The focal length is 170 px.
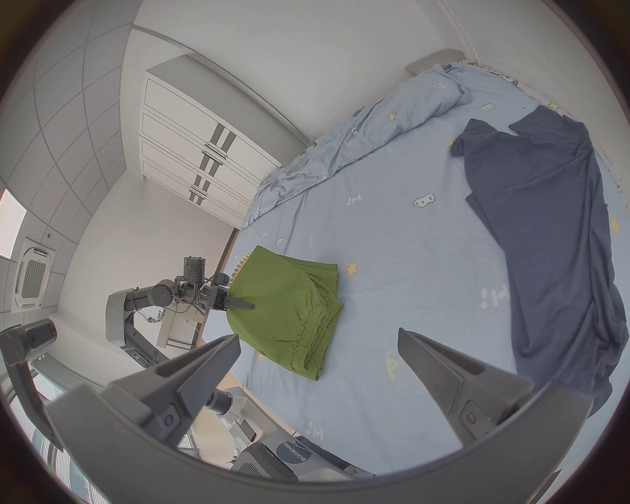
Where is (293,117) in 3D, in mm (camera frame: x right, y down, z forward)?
(-202, -1326, 1389)

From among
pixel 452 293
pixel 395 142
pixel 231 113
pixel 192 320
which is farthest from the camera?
pixel 192 320

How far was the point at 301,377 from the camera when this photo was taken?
365 mm

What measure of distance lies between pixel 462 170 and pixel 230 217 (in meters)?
2.579

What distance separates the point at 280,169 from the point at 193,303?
1.217 m

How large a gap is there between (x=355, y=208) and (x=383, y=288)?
0.886 feet

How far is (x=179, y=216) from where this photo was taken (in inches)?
106.54

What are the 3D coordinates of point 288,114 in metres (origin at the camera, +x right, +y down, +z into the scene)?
(-0.249, -1.344, 1.367)

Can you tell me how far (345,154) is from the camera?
643mm

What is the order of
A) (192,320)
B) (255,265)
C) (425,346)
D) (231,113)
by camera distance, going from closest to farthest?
(425,346)
(255,265)
(231,113)
(192,320)

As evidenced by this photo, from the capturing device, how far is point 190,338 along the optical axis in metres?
2.760

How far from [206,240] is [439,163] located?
3.709 m

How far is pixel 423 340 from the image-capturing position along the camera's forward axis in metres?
0.070

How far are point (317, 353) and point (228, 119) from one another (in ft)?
5.292

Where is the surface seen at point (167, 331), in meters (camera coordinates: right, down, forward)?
(-2.629, 1.397, 2.268)

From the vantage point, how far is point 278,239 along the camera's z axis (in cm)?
80.3

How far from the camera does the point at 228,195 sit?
6.163ft

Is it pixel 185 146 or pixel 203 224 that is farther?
pixel 203 224

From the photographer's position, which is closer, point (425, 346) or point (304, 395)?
point (425, 346)

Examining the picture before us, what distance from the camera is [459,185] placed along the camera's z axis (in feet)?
0.958

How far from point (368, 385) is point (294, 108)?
1946 millimetres

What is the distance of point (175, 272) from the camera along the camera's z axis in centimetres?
258.4

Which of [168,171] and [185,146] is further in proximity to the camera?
[168,171]
